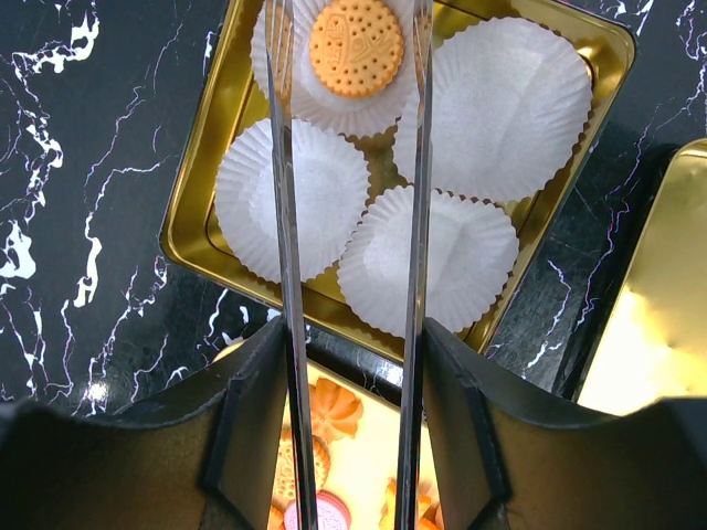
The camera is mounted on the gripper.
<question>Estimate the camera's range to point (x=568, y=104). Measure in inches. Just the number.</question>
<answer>7.9</answer>
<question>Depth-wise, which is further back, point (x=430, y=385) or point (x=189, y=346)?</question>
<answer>point (x=189, y=346)</answer>
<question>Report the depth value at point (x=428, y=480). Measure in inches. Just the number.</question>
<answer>10.8</answer>
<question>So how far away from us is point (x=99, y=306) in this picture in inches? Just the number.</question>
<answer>11.4</answer>
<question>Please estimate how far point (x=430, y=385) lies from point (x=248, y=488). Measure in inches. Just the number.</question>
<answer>2.2</answer>
